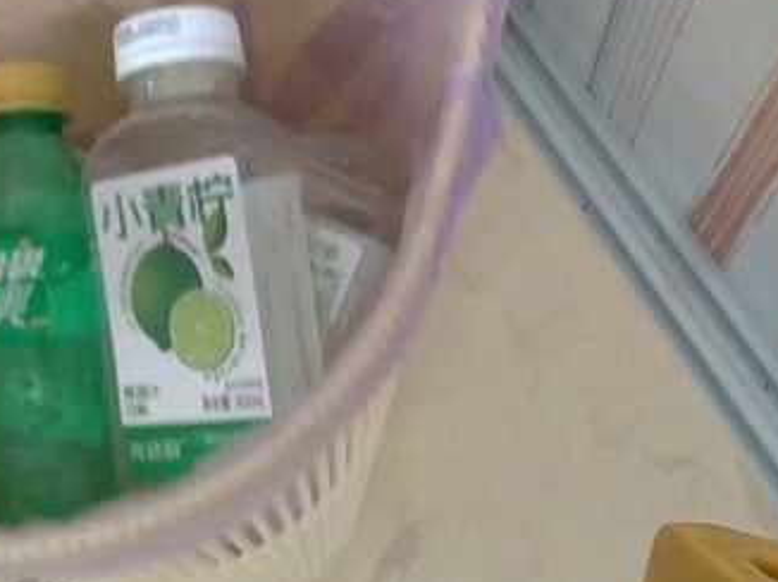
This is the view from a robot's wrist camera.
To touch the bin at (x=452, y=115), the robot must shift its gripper 3.2 cm to the right, 1.3 cm up and 9.5 cm forward.
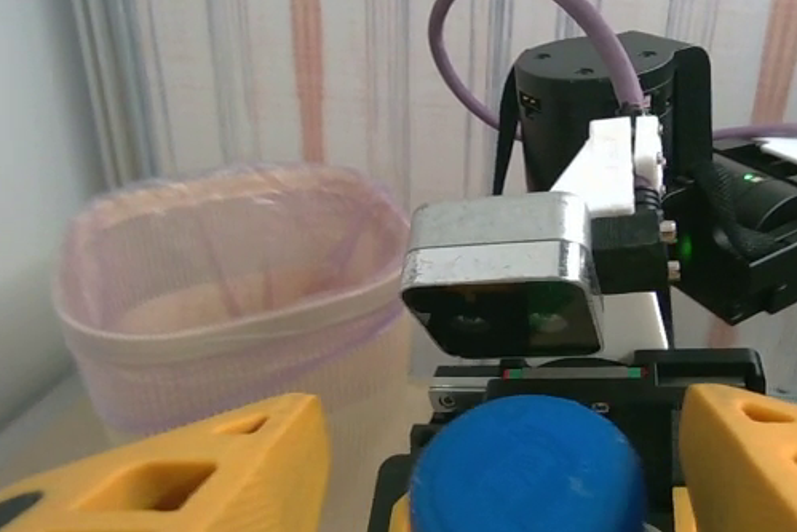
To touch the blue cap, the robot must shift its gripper 0.4 cm to the right, 0.4 cm down and 0.9 cm back.
